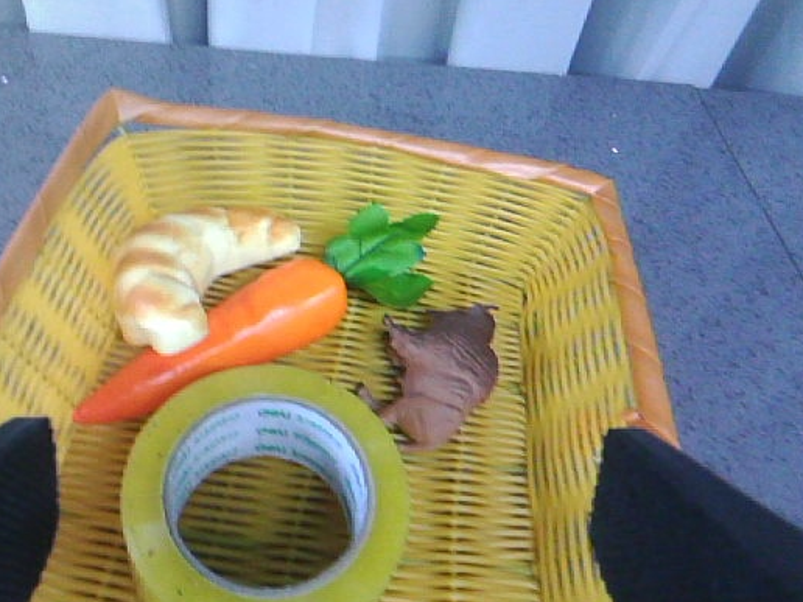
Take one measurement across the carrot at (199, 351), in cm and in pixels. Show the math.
Real span ≈ 14.1 cm
Edge pixels: (74, 414), (342, 280)
Apparent span = sqrt((342 - 74)^2 + (414 - 280)^2) = 300 px
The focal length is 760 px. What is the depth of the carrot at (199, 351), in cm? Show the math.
Depth = focal length * real span / apparent span = 760 * 14.1 / 300 = 35.7 cm
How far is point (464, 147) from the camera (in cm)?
42.5
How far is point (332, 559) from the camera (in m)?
0.332
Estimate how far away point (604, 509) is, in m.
0.114
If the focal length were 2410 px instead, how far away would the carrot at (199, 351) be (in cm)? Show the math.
Depth = focal length * real span / apparent span = 2410 * 14.1 / 300 = 113.3 cm
